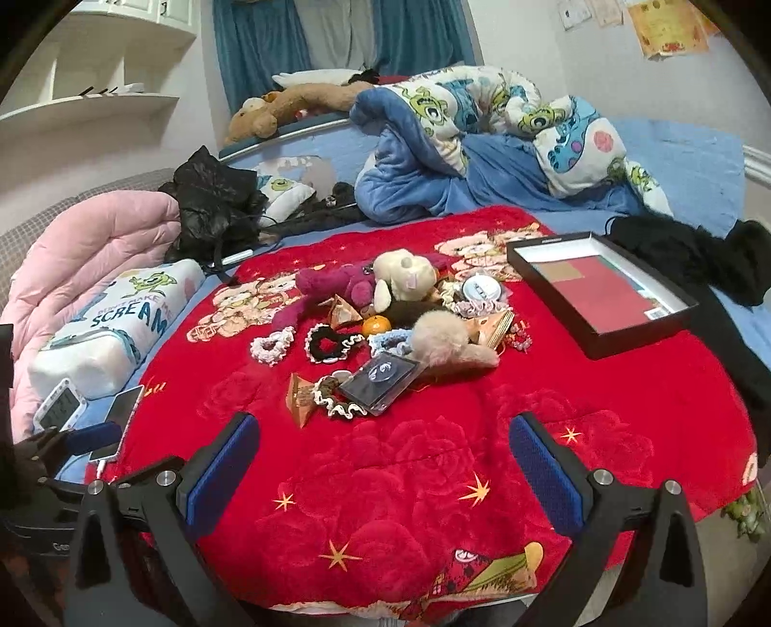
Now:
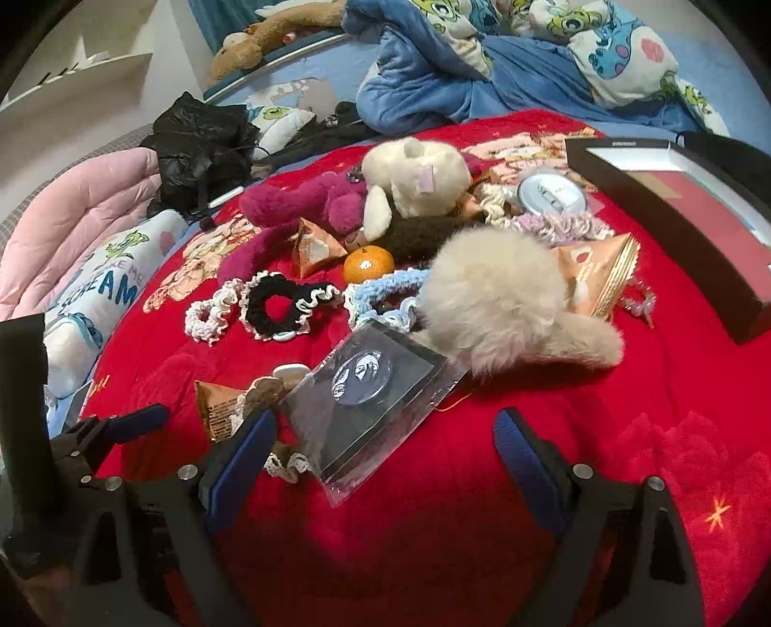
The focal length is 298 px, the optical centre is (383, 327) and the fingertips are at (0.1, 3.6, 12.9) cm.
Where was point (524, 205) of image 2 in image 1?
[464, 295]
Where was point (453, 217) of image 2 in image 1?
[424, 301]
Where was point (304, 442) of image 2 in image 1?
[356, 399]
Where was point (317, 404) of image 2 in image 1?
[360, 383]
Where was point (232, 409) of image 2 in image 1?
[311, 390]
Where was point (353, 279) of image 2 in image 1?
[370, 333]
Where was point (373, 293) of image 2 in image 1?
[382, 339]
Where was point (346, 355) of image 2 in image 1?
[373, 364]
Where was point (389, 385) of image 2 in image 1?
[395, 373]
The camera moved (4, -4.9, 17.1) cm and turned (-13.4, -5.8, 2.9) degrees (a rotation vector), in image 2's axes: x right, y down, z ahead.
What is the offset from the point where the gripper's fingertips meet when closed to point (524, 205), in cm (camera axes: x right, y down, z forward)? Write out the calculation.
Match in image 1: (464, 295)
Lens distortion: too large to triangulate
Depth by eye ≈ 18.7 cm
Right of the camera ≈ 10.3 cm
Down from the camera ≈ -8.9 cm
Offset = (right, down, depth) - fingertips = (10.3, -8.9, 18.7) - (0.1, 3.6, 12.9) = (10.2, -12.5, 5.8) cm
If I closed now, would that point be between the fingertips? no
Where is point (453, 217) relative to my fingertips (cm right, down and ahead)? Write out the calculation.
Match in image 1: (424, 301)
Lens distortion: small
With the camera's turn undone = (424, 301) rotated by (13.4, 5.8, -2.9) degrees = (455, 224)
Disparity in y = 224 - 217 = 7 px, too small to triangulate
Depth by eye ≈ 20.5 cm
Right of the camera ≈ 5.1 cm
Down from the camera ≈ -8.1 cm
Offset = (right, down, depth) - fingertips = (5.1, -8.1, 20.5) - (0.1, 3.6, 12.9) = (5.0, -11.7, 7.6) cm
If I closed now, would that point be between the fingertips? no
